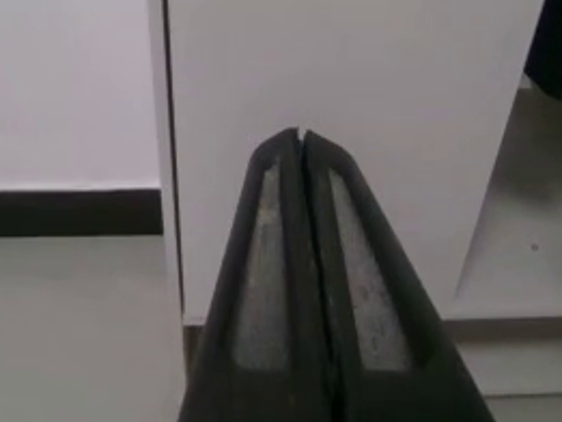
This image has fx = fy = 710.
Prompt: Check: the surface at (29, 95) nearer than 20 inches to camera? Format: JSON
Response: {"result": false}

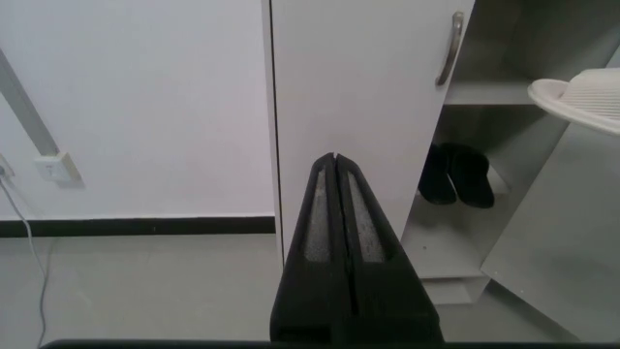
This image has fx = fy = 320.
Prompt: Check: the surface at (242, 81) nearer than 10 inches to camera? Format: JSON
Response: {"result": false}

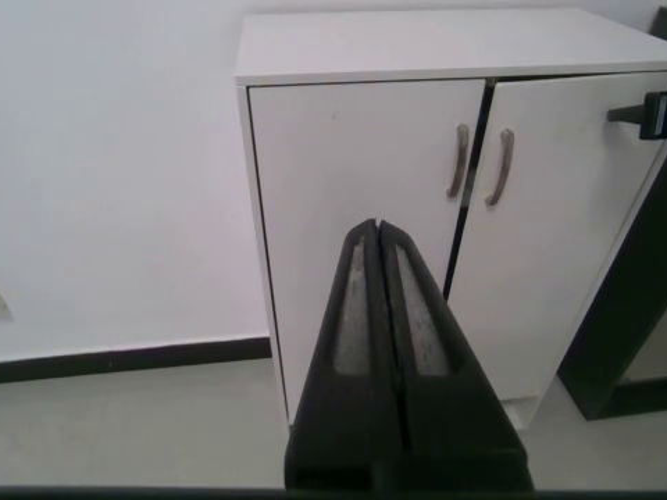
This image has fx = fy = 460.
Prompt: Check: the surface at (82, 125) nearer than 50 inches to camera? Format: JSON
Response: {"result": true}

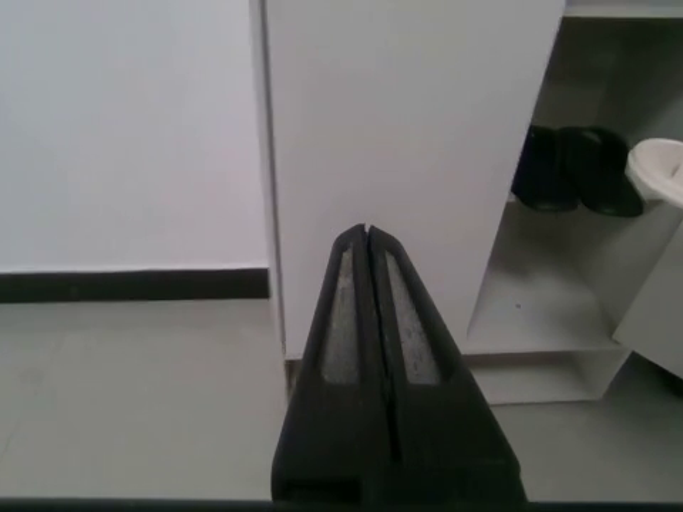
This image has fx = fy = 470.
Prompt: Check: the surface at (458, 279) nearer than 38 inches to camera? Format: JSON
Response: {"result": true}

